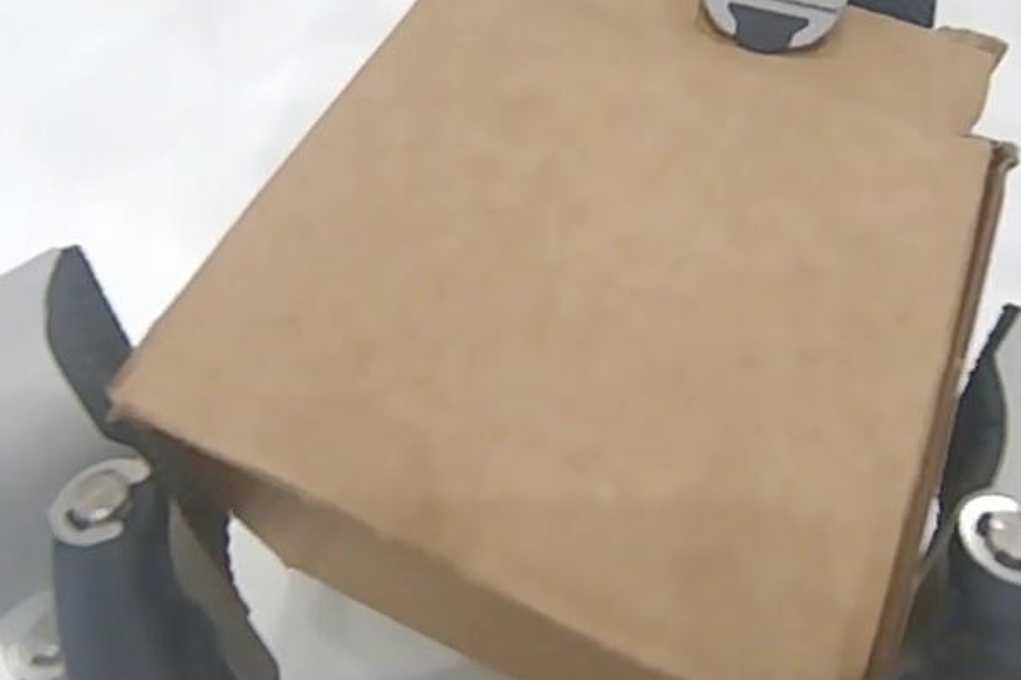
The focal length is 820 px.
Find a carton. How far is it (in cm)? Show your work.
Pixel: (583, 316)
Endpoints: (240, 216), (947, 435)
Size in pixels = √((947 − 240)² + (435 − 216)²) = 740 px
Physical size ≈ 8.6 cm
Distance = focal length × physical size / size in pixels = 820 × 8.6 / 740 = 9.5 cm
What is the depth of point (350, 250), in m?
0.098
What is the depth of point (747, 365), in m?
0.091
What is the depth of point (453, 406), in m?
0.088
